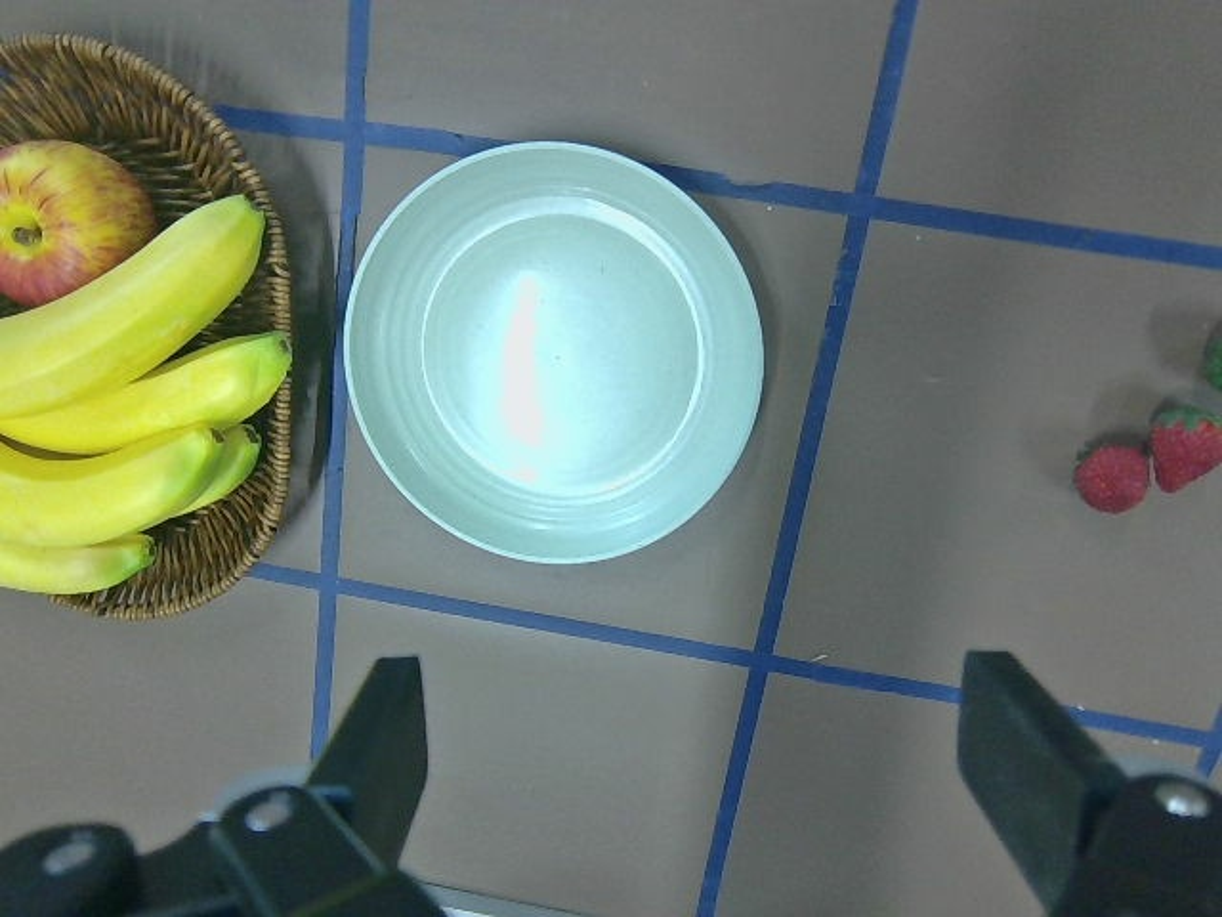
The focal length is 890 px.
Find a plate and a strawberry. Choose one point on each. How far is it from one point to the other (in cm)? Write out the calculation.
Plate: pixel (554, 348), depth ≈ 43.2 cm
Strawberry: pixel (1186, 434), depth ≈ 39.7 cm
Offset across the image ≈ 28.7 cm
Depth offset = 43.2 − 39.7 = 3.5 cm
Total distance = √(offset across the image² + depth offset²) = √(28.7² + 3.5²) = 28.9 cm
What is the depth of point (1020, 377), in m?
0.420
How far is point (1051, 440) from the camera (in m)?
0.428
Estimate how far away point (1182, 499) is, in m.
0.429
